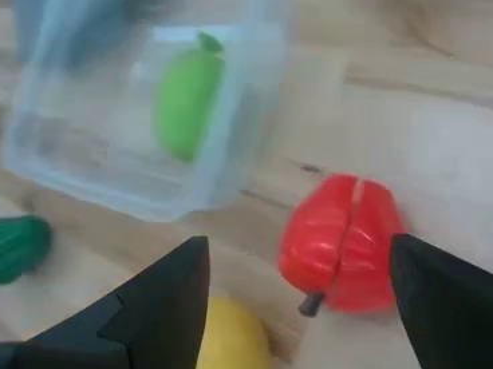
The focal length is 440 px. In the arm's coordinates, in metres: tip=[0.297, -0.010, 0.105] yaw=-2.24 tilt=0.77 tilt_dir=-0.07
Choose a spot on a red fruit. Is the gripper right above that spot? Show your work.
Red fruit: at (339, 258)
Going straight down, the gripper lands at: (379, 266)
Offset right in the image: about -0.015 m
Offset up in the image: about 0.004 m
Image right, in the arm's axes = (cos(yaw), sin(yaw)) = (cos(-2.24), sin(-2.24)) = (-0.620, -0.784)
Image up, in the arm's axes = (-sin(yaw), cos(yaw)) = (0.784, -0.620)
Move = offset right * image right + offset up * image up = -0.015 * (-0.620, -0.784) + 0.004 * (0.784, -0.620) = (0.012, 0.009) m
New position = tip + move = (0.297, -0.010) + (0.012, 0.009) = (0.309, -0.001) m
Length of the move = sqrt(0.012^2 + 0.009^2) = 0.015 m
Lined up (within 0.02 m)? 0.015 < 0.02, so yes
